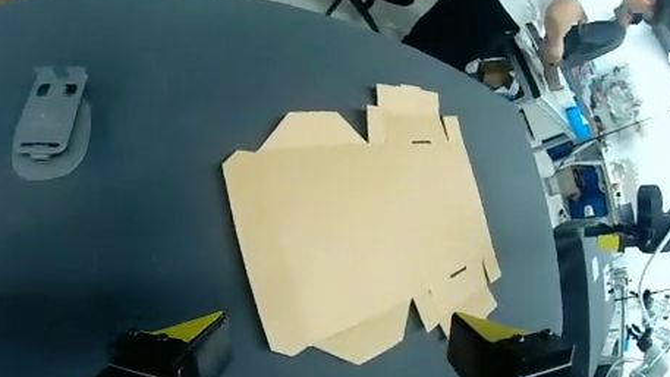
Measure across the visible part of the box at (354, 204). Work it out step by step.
Actual size ~ 27.5 cm
Edges: (326, 111), (396, 345)
Size in the image = sqrt((396 - 326)**2 + (345 - 111)**2) = 244 px
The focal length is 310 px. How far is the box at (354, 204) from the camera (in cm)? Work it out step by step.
Distance from the camera = focal length * actual size / size in the image = 310 * 27.5 / 244 = 34.9 cm
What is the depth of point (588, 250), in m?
1.00
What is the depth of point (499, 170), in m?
0.57
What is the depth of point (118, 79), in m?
0.22
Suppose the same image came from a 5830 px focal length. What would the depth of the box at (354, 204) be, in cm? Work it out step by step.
Distance from the camera = focal length * actual size / size in the image = 5830 * 27.5 / 244 = 657.1 cm
